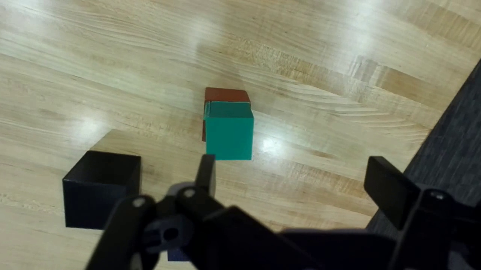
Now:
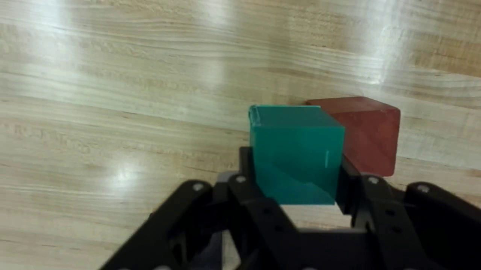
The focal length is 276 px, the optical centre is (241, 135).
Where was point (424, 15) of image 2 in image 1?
[287, 42]
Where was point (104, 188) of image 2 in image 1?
[53, 128]
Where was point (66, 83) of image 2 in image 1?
[30, 47]
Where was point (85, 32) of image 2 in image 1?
[47, 14]
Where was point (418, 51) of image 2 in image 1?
[283, 66]
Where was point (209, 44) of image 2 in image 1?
[139, 38]
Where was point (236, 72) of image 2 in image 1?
[157, 60]
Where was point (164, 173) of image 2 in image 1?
[100, 124]
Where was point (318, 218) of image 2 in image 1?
hidden
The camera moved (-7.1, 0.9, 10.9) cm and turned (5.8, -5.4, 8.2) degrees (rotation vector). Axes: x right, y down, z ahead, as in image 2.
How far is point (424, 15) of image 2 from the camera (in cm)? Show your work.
Match in image 1: (287, 42)
Lens distortion: small
Without the rotation = (287, 42) rotated by (-5.8, 5.4, -8.2) degrees = (301, 63)
Shift in x = 301 − 424 = -123 px
Pixels from centre = 301 − 241 = 60 px
Depth = (focal length × move right − pixels from centre × move ahead) / shift = (276 × (-7.1) − 60 × 10.9) / (-123) = (-1959.6 − 654) / (-123) = -2613.6 / (-123) = 21.2 cm
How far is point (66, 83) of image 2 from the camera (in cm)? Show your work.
Match in image 1: (30, 47)
Lens distortion: small
Without the rotation = (30, 47) rotated by (-5.8, 5.4, -8.2) degrees = (65, 108)
Shift in y = 108 − 83 = 25 px
Pixels from centre = 108 − 135 = -27 px
Depth = (focal length × move down − pixels from centre × move ahead) / shift = (276 × 0.9 − (-27) × 10.9) / 25 = (248.4 − (-294.3)) / 25 = 542.7 / 25 = 21.7 cm
